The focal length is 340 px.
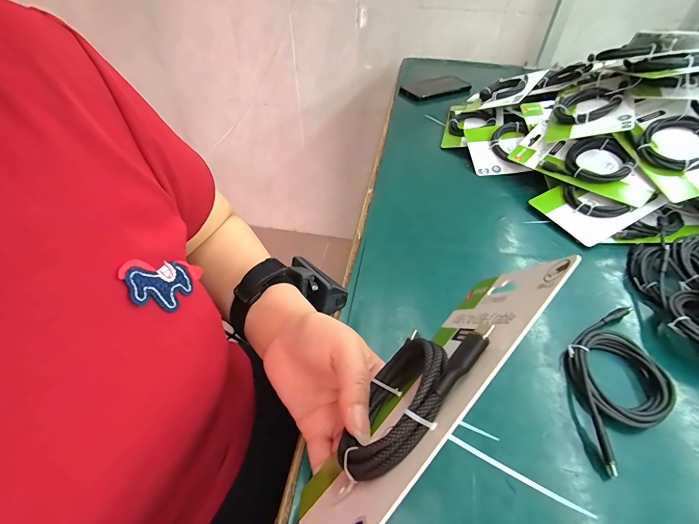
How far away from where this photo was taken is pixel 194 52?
1.13 metres

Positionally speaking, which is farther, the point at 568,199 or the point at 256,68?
the point at 256,68

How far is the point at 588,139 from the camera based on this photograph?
490 mm

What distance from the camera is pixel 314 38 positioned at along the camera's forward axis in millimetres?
1047

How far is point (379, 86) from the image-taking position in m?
1.07

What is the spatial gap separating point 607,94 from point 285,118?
0.98 m

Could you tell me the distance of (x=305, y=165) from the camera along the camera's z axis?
1.28 m

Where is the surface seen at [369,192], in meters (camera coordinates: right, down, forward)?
(0.030, -0.102, 0.505)

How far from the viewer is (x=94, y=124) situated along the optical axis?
18.6cm

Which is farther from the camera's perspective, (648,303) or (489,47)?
(489,47)

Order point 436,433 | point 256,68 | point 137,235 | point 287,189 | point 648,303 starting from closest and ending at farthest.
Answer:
1. point 436,433
2. point 137,235
3. point 648,303
4. point 256,68
5. point 287,189

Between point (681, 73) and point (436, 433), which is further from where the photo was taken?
point (681, 73)

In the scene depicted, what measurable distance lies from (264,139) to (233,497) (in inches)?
45.50

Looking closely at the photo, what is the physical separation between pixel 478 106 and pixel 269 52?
2.529 ft

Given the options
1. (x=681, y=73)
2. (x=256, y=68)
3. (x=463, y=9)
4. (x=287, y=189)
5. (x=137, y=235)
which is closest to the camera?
(x=137, y=235)

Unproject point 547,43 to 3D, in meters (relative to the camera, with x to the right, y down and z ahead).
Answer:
(0.500, -0.551, 0.868)

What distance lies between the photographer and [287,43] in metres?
1.08

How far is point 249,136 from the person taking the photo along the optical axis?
4.146ft

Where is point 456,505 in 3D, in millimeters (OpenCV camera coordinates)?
(74, 169, 238)

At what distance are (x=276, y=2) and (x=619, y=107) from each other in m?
0.97

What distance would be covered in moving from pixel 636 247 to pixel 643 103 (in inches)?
8.65

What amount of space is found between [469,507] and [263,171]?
4.119 feet

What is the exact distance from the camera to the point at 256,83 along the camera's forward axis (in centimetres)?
117.1
